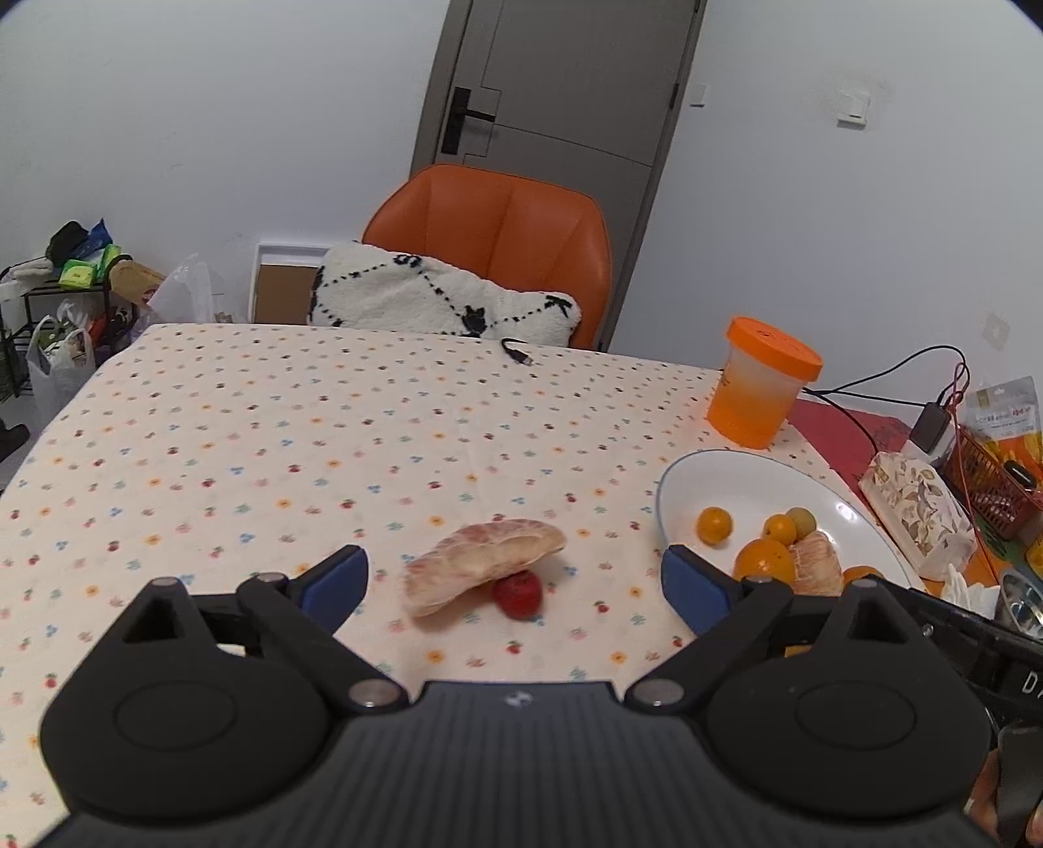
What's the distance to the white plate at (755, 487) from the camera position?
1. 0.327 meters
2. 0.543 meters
1

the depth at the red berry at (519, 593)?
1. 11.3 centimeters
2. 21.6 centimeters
2

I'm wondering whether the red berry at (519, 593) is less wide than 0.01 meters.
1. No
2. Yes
1

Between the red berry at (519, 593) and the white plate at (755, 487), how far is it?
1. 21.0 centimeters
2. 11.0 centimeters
1

